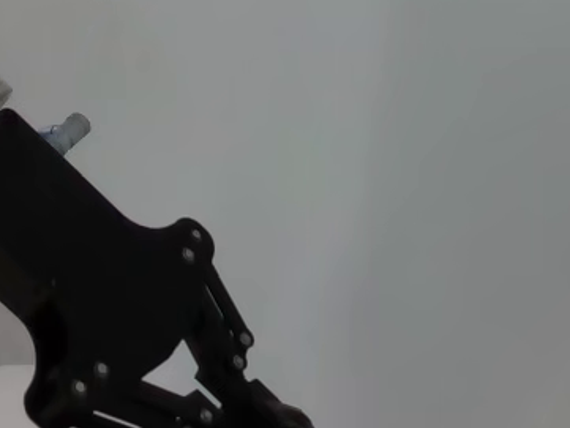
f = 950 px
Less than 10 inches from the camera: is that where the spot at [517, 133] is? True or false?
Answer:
False.
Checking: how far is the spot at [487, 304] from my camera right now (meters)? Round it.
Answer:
It's 0.50 meters away.
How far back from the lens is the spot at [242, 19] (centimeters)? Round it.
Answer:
Its depth is about 62 centimeters.
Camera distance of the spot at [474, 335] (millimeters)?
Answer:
I'd estimate 511 millimeters.
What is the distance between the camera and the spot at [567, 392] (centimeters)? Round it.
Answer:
The spot at [567, 392] sits about 47 centimeters away.
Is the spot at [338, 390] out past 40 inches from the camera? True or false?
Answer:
False.
